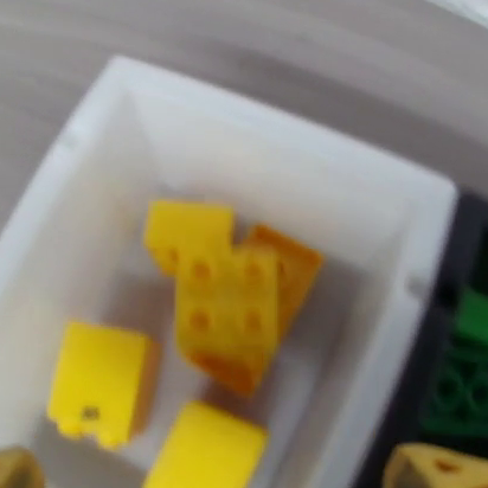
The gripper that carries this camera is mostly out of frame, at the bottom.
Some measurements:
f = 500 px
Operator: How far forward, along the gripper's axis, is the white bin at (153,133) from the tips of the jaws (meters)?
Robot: Approx. 0.118 meters
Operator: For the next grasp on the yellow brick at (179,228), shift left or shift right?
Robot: Left
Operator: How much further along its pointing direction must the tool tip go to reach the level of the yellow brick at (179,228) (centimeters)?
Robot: Approx. 10.9 centimeters
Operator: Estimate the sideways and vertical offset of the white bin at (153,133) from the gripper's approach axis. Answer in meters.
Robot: 0.027 meters left / 0.035 meters up
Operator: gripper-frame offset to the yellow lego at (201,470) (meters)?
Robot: 0.009 meters left / 0.059 meters down / 0.044 meters forward
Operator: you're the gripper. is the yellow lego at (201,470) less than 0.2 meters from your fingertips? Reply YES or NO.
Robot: YES
